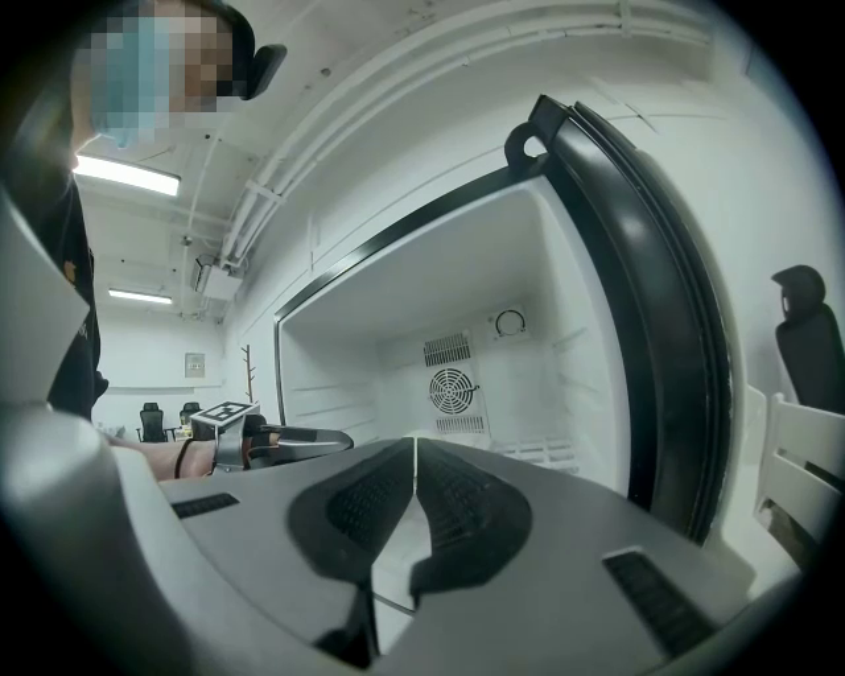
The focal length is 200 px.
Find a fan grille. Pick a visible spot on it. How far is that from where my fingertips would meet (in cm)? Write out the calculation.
Where the fingertips would meet: pixel (404, 433), depth ≈ 10.7 cm
Fan grille: pixel (452, 391), depth ≈ 33.4 cm
Forward = object depth − fingertip depth = 33.4 − 10.7 = 22.7 cm
Right of the fingertips ≈ 6.8 cm
Down from the fingertips ≈ 3.6 cm
Straight-line distance = √(forward² + right² + down²) = √(22.7² + 6.8² + 3.6²) = 24.0 cm
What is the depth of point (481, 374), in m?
0.319
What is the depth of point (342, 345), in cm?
37.6
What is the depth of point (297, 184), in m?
1.260
